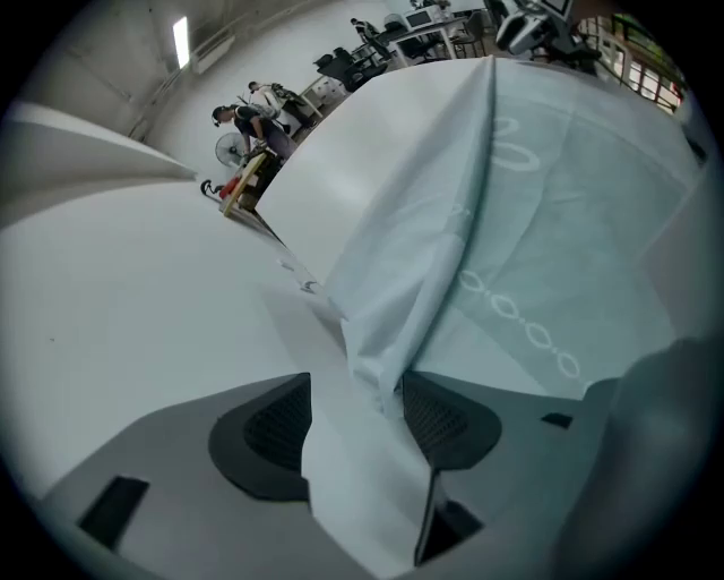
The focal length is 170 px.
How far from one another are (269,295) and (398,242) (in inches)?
19.99

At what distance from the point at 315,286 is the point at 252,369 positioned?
2.406 ft

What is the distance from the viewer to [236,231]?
3.238 feet

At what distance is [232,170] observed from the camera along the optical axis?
9.505 feet

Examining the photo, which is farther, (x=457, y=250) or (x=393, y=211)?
(x=393, y=211)

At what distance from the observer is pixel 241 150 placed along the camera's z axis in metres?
2.693

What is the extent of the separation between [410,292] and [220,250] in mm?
740

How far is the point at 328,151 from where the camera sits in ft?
0.947

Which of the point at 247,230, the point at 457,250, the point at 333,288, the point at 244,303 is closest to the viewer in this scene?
the point at 457,250

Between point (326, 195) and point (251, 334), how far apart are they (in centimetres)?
29.5

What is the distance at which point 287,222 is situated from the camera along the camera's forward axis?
0.960ft

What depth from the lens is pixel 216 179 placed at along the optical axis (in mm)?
2783

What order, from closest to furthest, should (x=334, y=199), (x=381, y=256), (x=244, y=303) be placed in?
(x=381, y=256)
(x=334, y=199)
(x=244, y=303)

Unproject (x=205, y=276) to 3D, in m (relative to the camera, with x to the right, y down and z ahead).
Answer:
(-0.394, -0.034, 0.347)

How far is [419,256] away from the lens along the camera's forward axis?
11.9 cm

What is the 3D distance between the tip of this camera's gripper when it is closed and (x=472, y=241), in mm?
117

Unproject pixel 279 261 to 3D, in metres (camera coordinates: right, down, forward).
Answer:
(-0.500, -0.183, 1.009)

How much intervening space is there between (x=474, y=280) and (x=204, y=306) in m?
0.422

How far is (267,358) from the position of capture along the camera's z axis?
27.3 cm

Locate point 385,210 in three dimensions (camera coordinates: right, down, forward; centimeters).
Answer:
(2.5, -7.6, 15.2)

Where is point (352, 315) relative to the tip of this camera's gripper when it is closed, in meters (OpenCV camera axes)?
(-0.015, -0.028, 0.054)

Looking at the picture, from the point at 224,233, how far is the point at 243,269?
0.435m

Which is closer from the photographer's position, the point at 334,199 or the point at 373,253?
the point at 373,253

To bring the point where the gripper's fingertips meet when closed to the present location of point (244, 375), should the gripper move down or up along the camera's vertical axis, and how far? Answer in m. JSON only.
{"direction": "down", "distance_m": 0.074}

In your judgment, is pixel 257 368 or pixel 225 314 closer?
pixel 257 368

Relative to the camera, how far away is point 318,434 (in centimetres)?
19.2

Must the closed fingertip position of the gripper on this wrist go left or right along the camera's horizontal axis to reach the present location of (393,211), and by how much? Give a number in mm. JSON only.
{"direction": "right", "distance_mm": 23}
